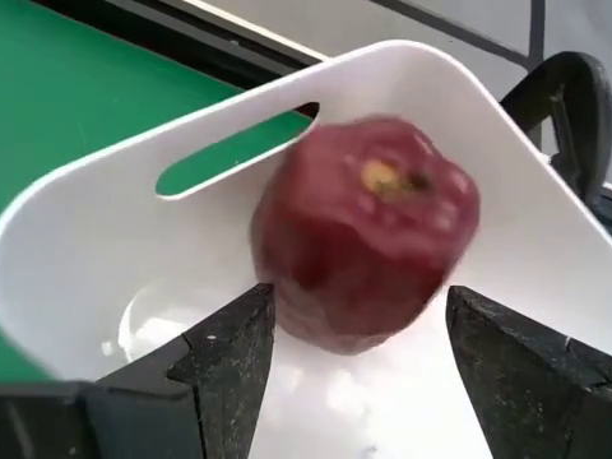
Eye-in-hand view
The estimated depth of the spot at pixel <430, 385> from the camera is 17.0 cm.
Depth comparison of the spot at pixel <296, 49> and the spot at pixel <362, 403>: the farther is the spot at pixel <296, 49>.
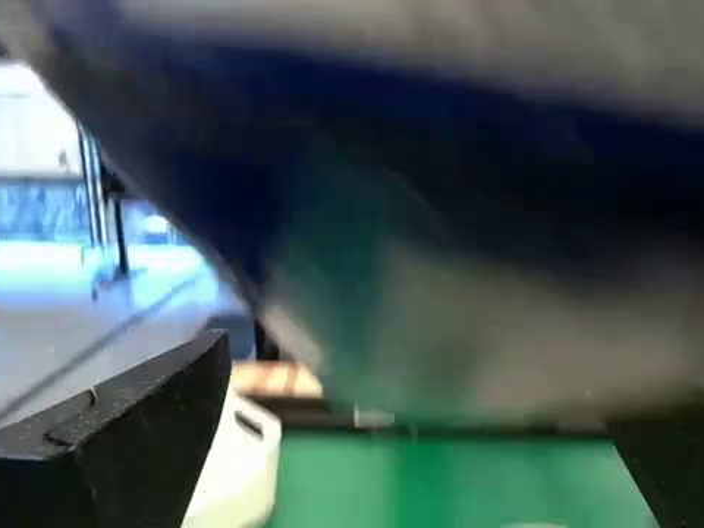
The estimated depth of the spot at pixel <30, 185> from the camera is 398.8 cm.
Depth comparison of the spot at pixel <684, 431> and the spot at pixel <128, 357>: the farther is the spot at pixel <128, 357>.
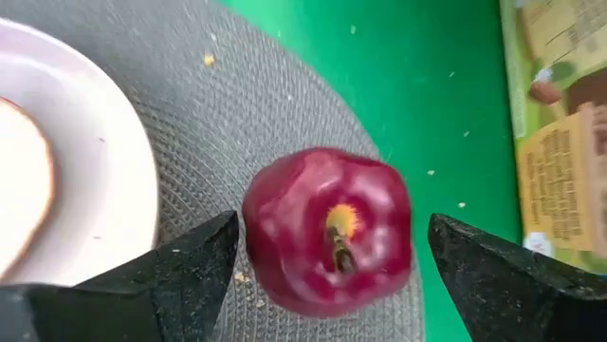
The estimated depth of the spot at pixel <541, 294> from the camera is 6.1 cm.
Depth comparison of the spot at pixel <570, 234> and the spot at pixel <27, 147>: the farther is the spot at pixel <570, 234>.
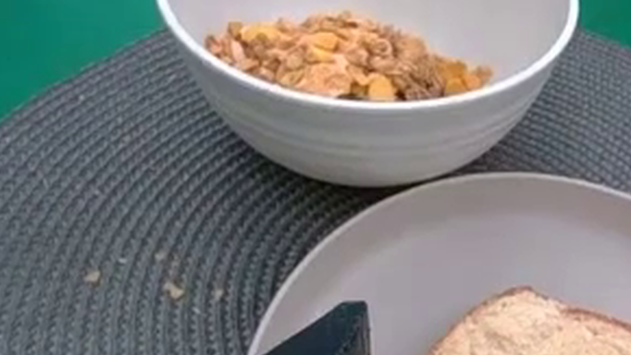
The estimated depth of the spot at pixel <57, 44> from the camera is 35.0 cm.
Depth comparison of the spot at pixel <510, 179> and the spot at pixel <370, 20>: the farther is the spot at pixel <370, 20>.
